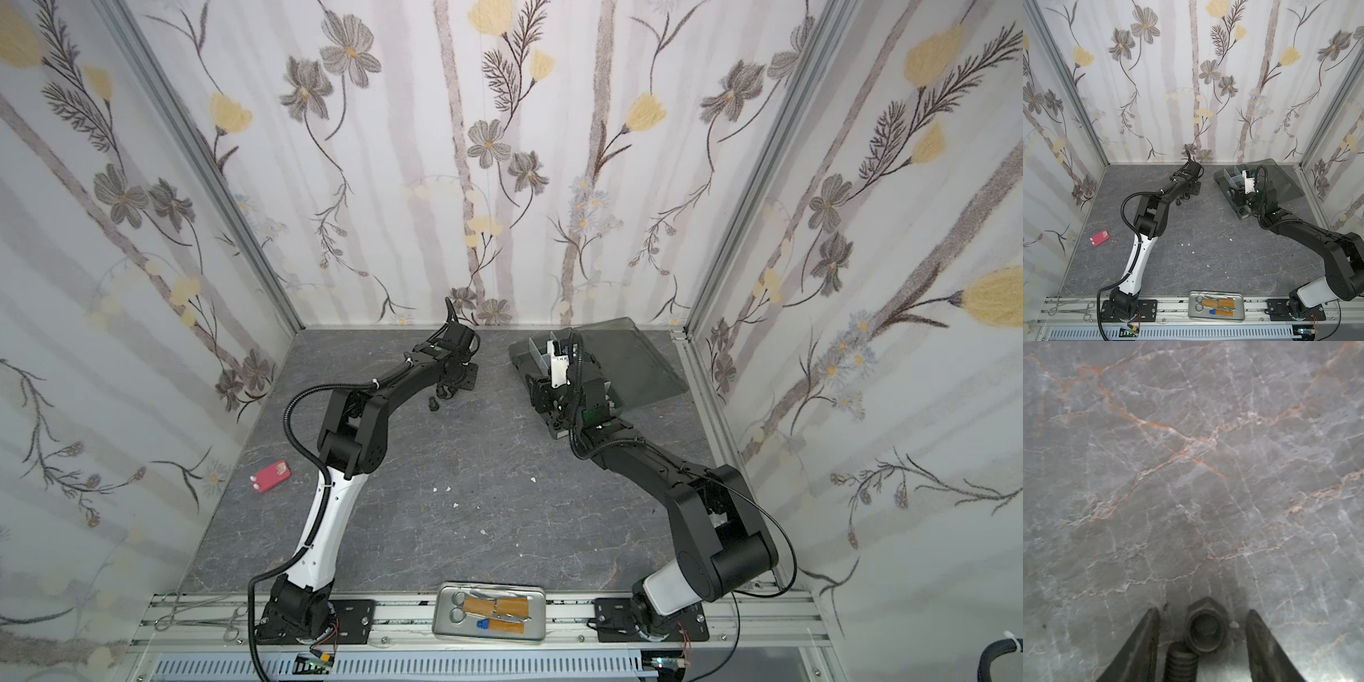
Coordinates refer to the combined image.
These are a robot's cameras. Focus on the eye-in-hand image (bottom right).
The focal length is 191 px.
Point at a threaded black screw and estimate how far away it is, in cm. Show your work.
Pixel: (1181, 663)
Edges: (1165, 660), (1198, 664)
Apparent span = √((1198 - 1165)² + (664 - 660)²) = 33 px
True span ≈ 1.5 cm
Distance = focal length · true span / apparent span = 191 · 1.5 / 33 = 8.7 cm
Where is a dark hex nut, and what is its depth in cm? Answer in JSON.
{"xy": [1206, 628], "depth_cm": 9.4}
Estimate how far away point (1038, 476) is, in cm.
11.0
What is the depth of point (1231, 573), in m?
0.101
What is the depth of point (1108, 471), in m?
0.109
